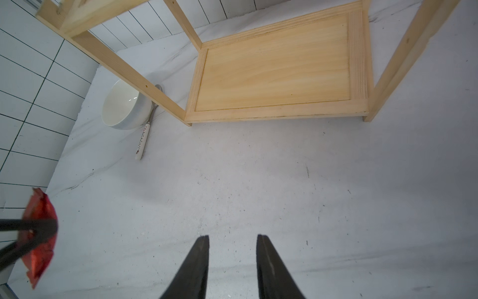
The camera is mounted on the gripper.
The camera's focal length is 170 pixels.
[request] How far forward until the jaws are level with the white-handled spoon at (x=143, y=139)? (Unit: mm) Return JSON.
[reply] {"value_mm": 291}
[request] So is the white-handled spoon at (x=143, y=139) left of the fingers, or right of them? Return JSON.
[reply] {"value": "left"}
[request] How far does the TCP still need to travel forward to reach the level of the white bowl at (x=124, y=106)? (Unit: mm) Return JSON.
[reply] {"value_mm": 345}
[request] how much left or right till im lined up with the white bowl at (x=124, y=106)
(Unit: mm) Return JSON. Positive means right.
[reply] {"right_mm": -269}
